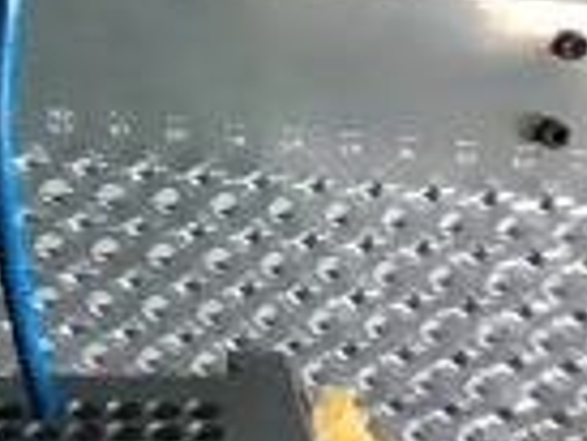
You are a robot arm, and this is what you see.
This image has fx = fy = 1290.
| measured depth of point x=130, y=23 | 430mm |
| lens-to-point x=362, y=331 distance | 475mm |
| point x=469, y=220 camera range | 470mm |
